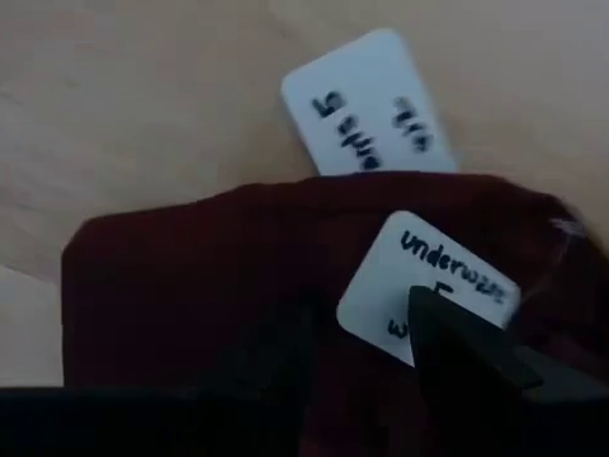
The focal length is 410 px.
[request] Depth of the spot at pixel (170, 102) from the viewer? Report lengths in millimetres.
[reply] 111 millimetres
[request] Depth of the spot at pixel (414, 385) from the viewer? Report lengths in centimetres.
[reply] 11.7 centimetres
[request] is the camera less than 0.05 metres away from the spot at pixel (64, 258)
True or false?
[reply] False
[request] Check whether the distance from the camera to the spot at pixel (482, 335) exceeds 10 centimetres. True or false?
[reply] False
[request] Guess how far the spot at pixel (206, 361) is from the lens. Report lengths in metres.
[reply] 0.115 metres
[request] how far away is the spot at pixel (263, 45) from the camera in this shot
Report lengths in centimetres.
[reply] 11.0 centimetres
